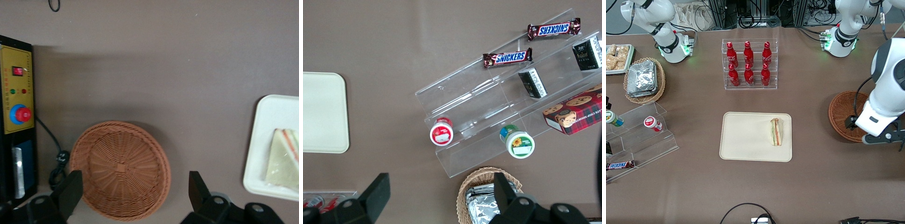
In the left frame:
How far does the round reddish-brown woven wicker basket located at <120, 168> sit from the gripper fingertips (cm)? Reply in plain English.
I estimate 39.7 centimetres.
